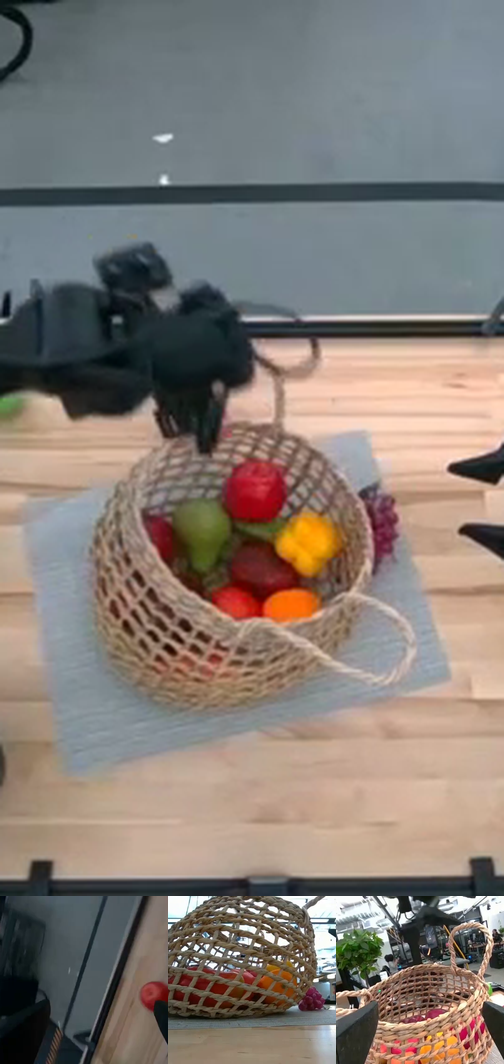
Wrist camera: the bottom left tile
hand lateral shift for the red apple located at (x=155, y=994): right 14.0 cm
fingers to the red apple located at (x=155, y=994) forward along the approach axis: 23.0 cm
